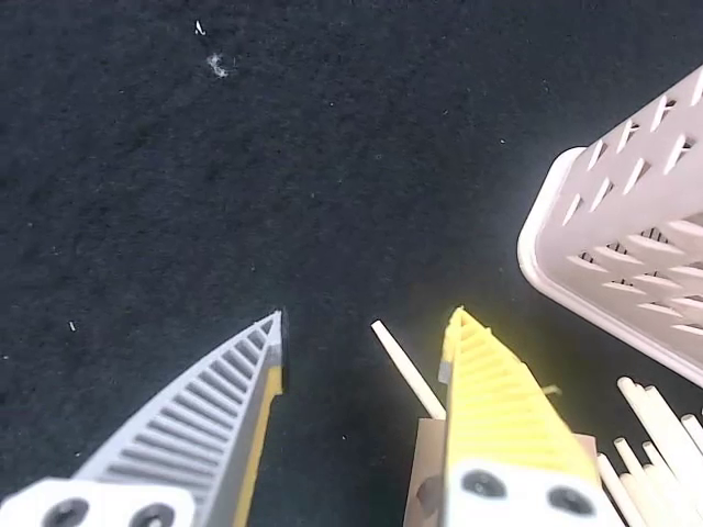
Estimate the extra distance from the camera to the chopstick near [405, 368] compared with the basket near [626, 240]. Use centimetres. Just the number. 3.4
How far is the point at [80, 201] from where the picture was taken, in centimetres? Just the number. 18.6
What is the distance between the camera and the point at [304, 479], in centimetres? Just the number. 17.7
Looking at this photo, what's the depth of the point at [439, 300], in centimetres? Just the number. 20.1
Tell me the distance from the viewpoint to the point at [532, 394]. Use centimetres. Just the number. 9.6
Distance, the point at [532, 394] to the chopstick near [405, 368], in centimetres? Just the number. 9.5
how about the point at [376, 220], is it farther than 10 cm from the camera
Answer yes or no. Yes.
